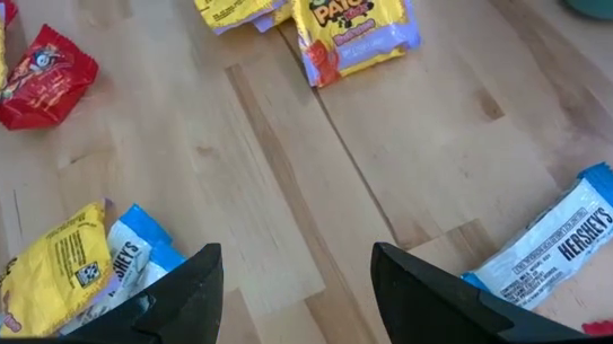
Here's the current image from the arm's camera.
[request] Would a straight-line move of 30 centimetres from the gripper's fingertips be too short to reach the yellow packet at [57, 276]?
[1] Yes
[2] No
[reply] 2
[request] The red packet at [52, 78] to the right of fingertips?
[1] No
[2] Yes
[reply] 1
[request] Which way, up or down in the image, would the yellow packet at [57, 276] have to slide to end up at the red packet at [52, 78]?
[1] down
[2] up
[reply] 2
